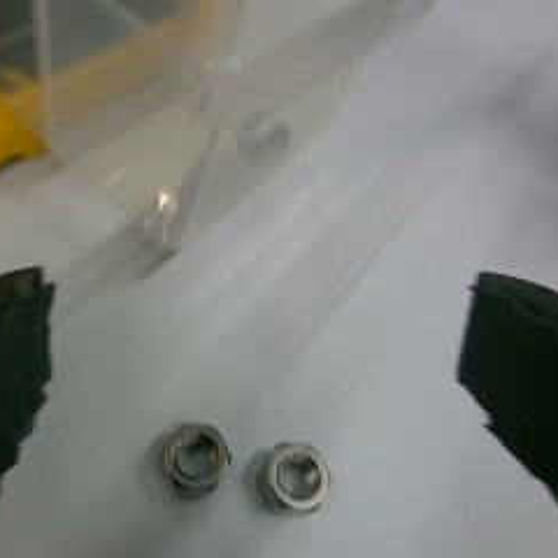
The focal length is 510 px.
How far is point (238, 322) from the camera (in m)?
0.203
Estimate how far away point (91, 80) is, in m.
0.154
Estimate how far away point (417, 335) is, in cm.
21.4
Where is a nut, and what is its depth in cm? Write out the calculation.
Location: (296, 480)
Edge pixels: (279, 513), (312, 447)
Span in pixels = sqrt((312 - 279)^2 + (513 - 447)^2) = 74 px
Actual span: about 2.4 cm
Depth = focal length * actual span / span in pixels = 510 * 2.4 / 74 = 16.5 cm
